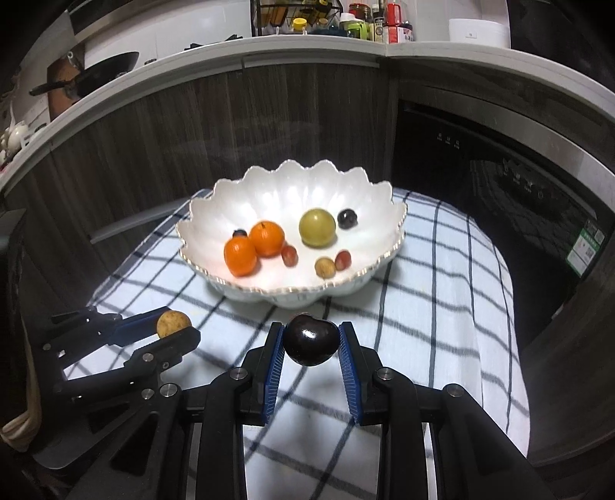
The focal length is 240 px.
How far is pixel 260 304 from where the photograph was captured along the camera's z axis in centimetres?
25.5

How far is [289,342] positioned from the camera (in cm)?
11.2

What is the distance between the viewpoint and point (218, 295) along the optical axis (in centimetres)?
26.5

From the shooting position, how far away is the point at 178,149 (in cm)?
47.1

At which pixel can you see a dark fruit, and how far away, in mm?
[310, 339], 107 mm

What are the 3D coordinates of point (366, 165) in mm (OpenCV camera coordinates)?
(173, -307, 672)

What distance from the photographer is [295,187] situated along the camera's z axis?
0.382 metres

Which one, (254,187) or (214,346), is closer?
(214,346)

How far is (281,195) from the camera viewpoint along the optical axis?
0.382 m

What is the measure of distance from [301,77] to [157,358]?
0.614 m

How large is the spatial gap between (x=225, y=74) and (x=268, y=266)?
0.473 meters

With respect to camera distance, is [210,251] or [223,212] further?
[223,212]

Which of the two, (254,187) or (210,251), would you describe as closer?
(210,251)

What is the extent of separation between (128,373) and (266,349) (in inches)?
3.10

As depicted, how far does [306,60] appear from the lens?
0.414 meters

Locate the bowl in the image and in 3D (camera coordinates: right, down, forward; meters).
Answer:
(215,200), at (-0.144, -0.098, 0.332)

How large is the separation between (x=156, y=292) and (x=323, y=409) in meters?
0.250

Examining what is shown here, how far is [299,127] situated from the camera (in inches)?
21.19

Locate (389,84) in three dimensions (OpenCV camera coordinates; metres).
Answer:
(0.224, -0.511, 0.498)
